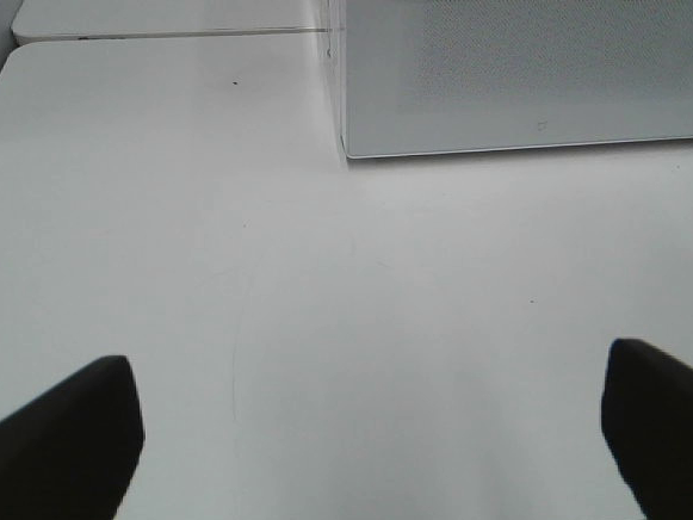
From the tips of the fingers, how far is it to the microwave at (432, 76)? 16 inches
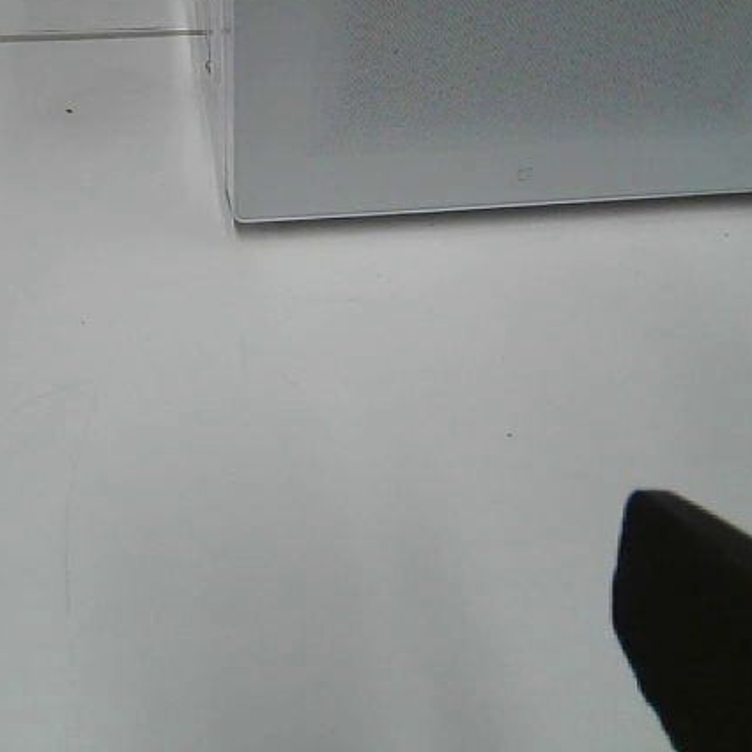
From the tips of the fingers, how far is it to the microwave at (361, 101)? 16 inches
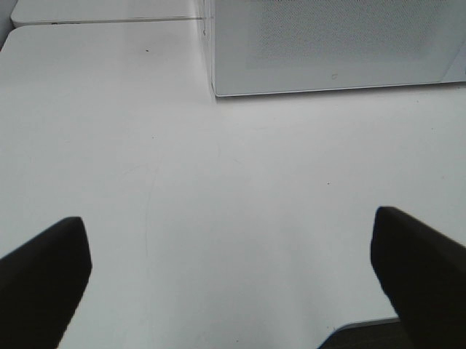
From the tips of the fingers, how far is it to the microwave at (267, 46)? 16 inches
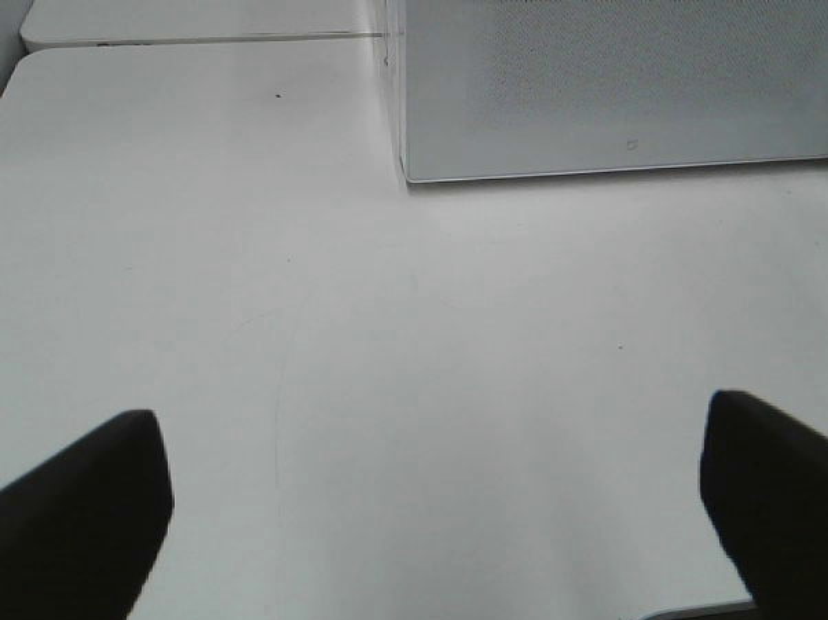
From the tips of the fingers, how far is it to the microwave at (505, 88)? 16 inches
